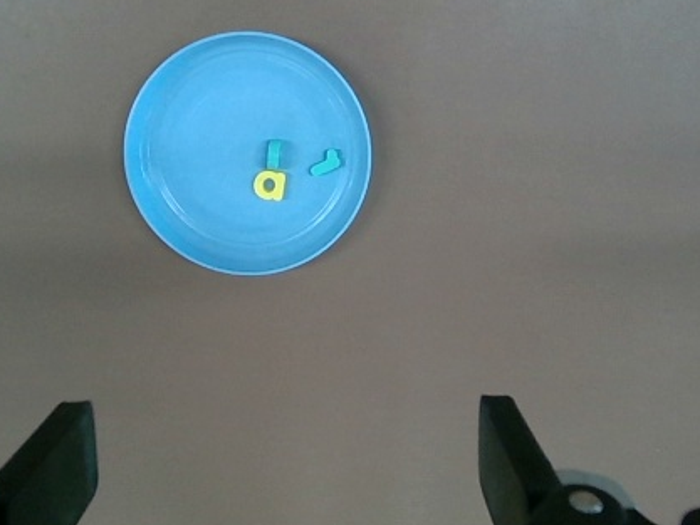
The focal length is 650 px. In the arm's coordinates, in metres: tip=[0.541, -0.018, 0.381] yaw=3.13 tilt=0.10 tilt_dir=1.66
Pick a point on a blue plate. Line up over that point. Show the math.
Blue plate: at (235, 93)
Spot straight below the gripper: (315, 155)
Gap right in the picture: about -0.063 m
Gap up in the picture: about 0.052 m
Picture right, in the arm's axes = (cos(yaw), sin(yaw)) = (cos(3.13), sin(3.13)) = (-1.000, 0.012)
Picture up, in the arm's axes = (-sin(yaw), cos(yaw)) = (-0.012, -1.000)
Move = gap right * picture right + gap up * picture up = -0.063 * (-1.000, 0.012) + 0.052 * (-0.012, -1.000) = (0.062, -0.053) m
Goal = tip + move = (0.541, -0.018) + (0.062, -0.053) = (0.603, -0.071) m
Length of the move = sqrt(0.062^2 + (-0.053)^2) = 0.082 m
Lined up before moving (within 0.02 m)? 0.082 >= 0.02, so no
